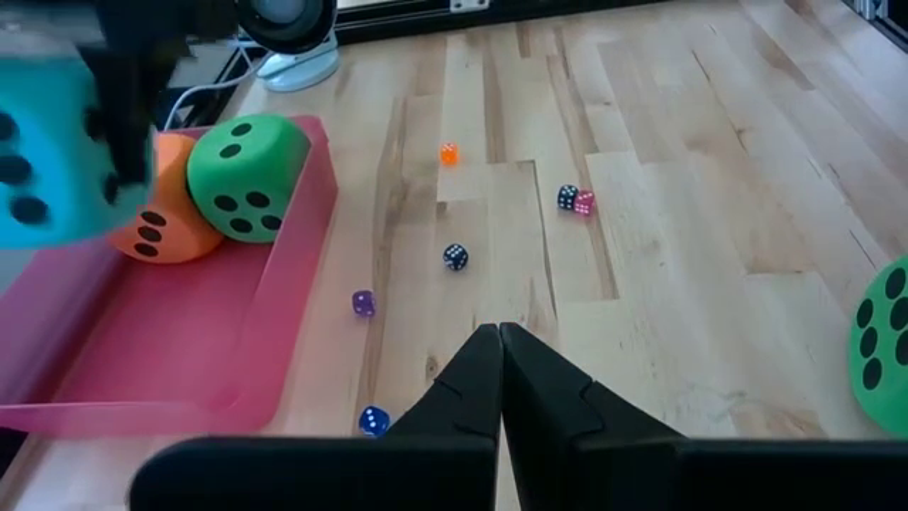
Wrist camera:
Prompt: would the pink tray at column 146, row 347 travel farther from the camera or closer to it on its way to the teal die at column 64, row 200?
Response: Closer

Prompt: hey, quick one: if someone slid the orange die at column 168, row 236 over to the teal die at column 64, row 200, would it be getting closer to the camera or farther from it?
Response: Closer

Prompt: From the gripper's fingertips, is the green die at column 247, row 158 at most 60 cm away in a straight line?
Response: Yes

